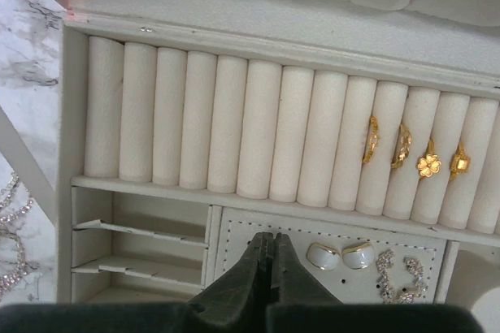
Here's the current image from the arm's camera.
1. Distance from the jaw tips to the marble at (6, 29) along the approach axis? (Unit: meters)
Roughly 0.130m.
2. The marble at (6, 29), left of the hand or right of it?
Left.
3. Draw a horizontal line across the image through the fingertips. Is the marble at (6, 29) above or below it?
Above.
